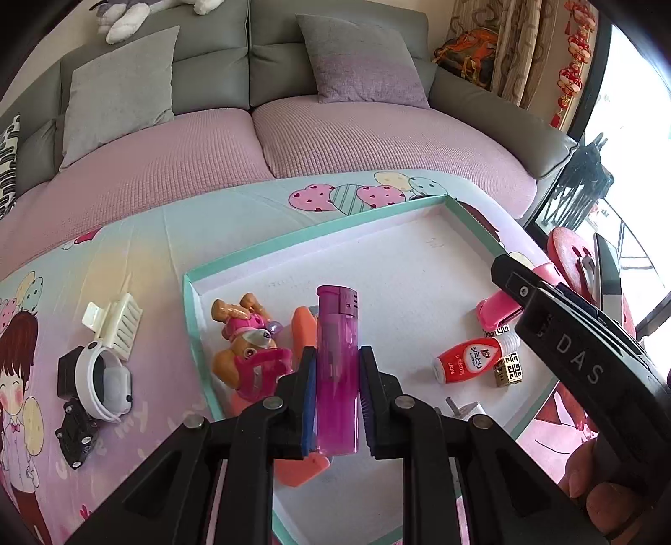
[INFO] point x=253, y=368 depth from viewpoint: 4.6 inches.
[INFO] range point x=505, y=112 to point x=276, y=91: 31.5 inches.
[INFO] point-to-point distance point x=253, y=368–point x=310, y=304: 3.7 inches.
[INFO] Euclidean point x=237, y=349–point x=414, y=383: 4.9 inches.
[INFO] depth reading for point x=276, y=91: 24.9 inches.
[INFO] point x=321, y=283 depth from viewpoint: 8.5 inches.
